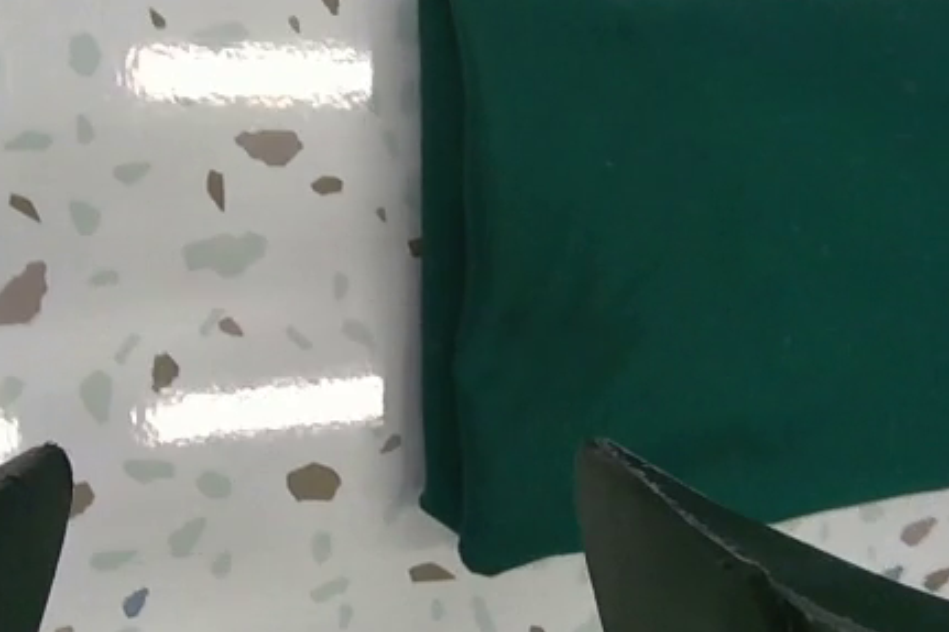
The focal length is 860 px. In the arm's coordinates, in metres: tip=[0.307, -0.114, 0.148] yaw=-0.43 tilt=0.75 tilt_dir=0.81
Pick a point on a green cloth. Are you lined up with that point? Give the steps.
Green cloth: pixel (740, 234)
Spot straight below the gripper: (219, 330)
Offset right in the picture ~ 0.200 m
Offset up in the picture ~ 0.029 m
Picture right, in the arm's axes = (cos(yaw), sin(yaw)) = (cos(-0.43), sin(-0.43)) = (0.909, -0.417)
Picture up, in the arm's axes = (-sin(yaw), cos(yaw)) = (0.417, 0.909)
Move = offset right * picture right + offset up * picture up = 0.200 * (0.909, -0.417) + 0.029 * (0.417, 0.909) = (0.194, -0.057) m
New position = tip + move = (0.307, -0.114) + (0.194, -0.057) = (0.501, -0.171) m
Distance to move = sqrt(0.194**2 + (-0.057)**2) = 0.202 m
Lined up (within 0.02 m)? 0.202 >= 0.02, so no
